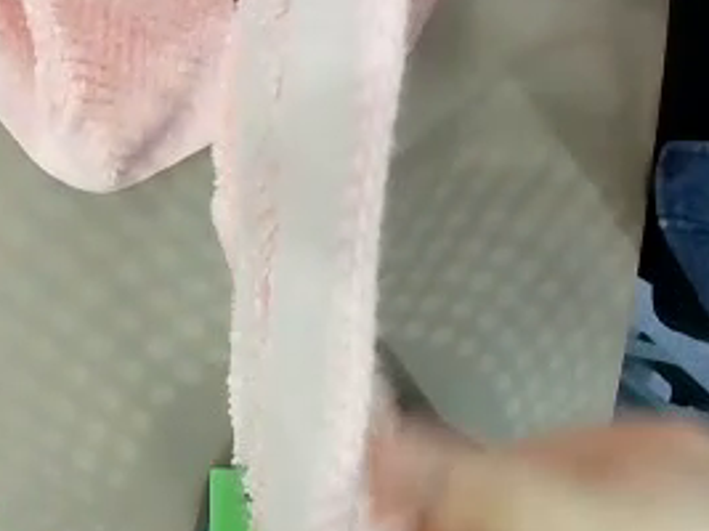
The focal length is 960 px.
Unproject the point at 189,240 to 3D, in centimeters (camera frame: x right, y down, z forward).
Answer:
(-8.9, -1.4, 51.5)

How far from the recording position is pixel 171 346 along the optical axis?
1.734 ft

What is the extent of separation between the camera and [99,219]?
19.51 inches

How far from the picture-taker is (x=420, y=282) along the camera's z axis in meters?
0.570

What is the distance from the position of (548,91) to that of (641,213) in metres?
0.110

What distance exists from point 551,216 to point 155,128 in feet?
0.829

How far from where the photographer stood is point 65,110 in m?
0.426

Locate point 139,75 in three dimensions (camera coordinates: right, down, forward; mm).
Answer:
(-102, -92, 447)

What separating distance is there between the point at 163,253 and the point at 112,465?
13.1 cm

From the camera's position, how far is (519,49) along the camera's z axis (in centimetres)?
55.0

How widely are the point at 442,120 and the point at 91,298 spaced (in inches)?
8.70

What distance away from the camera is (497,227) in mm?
577

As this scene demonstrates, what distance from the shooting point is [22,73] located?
45.6 cm

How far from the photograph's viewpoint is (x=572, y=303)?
613mm

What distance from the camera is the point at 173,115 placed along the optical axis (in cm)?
48.2

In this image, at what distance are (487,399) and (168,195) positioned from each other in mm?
247

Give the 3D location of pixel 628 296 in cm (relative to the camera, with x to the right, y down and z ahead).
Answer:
(18.4, 2.0, 62.7)
